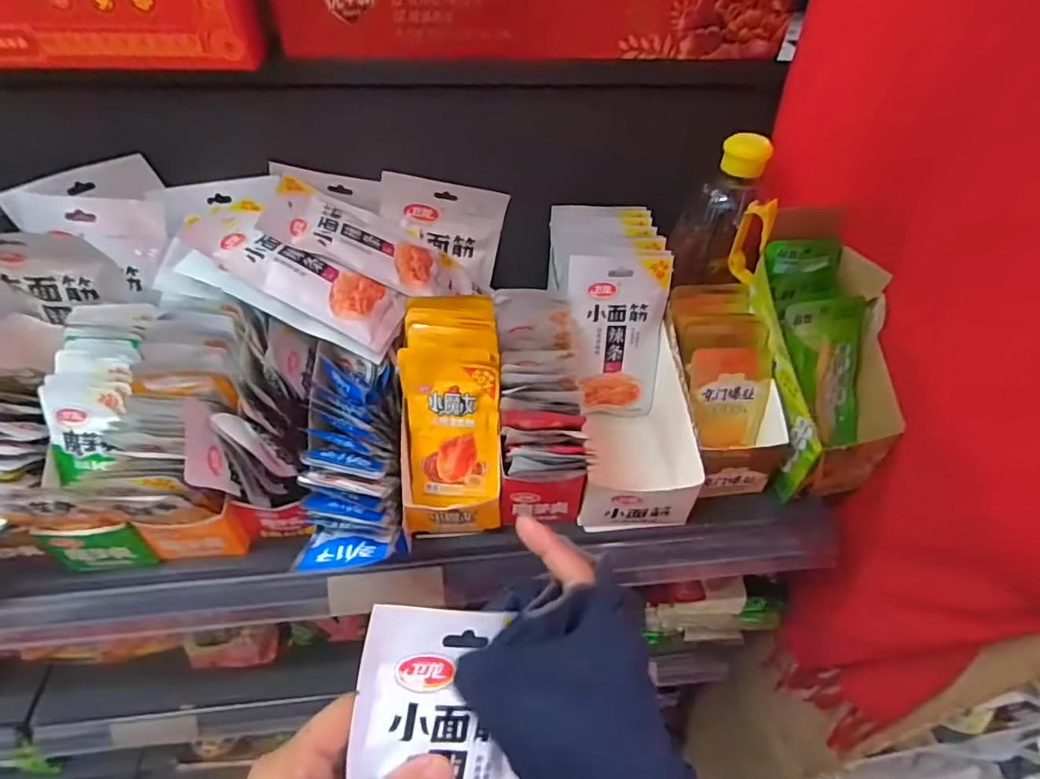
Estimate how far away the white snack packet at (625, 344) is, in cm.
58.1
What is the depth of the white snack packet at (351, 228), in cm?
55.0
